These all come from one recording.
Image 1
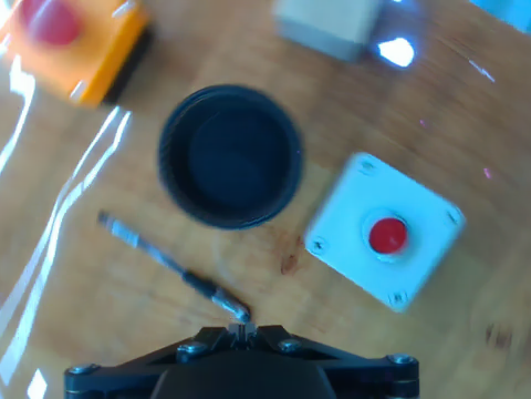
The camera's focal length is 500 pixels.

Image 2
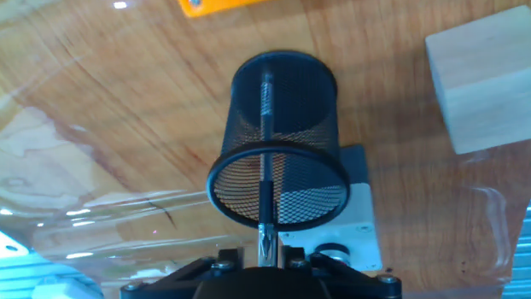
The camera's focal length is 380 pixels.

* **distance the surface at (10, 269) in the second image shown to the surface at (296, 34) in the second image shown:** 589 millimeters
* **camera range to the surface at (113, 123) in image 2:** 340 millimeters
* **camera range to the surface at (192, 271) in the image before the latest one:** 355 millimeters
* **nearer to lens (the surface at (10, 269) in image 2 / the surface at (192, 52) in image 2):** the surface at (192, 52) in image 2
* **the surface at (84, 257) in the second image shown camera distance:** 546 millimeters
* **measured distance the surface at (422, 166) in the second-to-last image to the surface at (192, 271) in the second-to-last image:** 177 millimeters
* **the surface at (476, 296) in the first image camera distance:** 358 millimeters
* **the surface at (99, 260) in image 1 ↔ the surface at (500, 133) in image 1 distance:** 292 millimeters
